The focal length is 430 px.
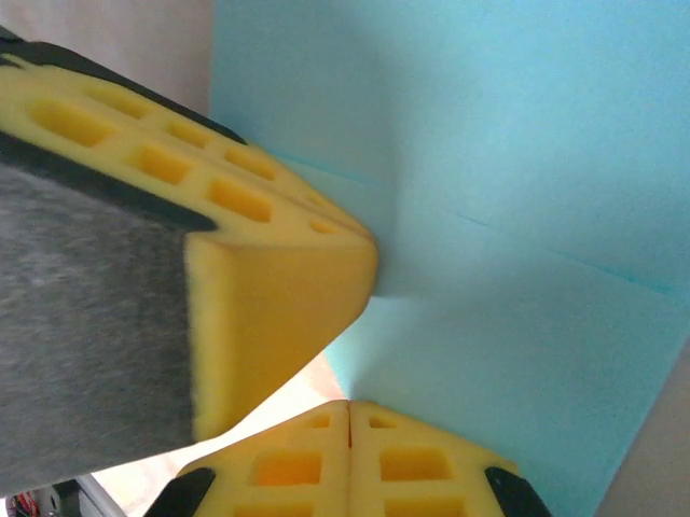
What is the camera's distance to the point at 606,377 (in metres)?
0.07

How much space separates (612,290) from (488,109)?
33mm

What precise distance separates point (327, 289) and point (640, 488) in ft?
0.19

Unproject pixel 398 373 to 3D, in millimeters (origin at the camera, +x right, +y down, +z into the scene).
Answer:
(11, 23, 87)

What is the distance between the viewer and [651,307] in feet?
0.19

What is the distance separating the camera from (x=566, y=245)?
63 mm

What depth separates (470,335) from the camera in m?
0.08

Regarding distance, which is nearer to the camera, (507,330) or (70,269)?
(70,269)

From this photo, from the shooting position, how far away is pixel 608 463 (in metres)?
0.07

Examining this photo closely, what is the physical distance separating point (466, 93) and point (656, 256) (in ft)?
0.12

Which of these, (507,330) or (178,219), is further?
(507,330)

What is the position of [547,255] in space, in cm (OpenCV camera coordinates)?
(3.1, -0.1, 6.5)

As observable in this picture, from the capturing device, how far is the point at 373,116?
7.7cm

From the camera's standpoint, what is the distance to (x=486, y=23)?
0.06m

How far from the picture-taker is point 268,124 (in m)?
0.09

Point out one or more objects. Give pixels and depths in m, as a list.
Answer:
- paper (518, 215): 0.066 m
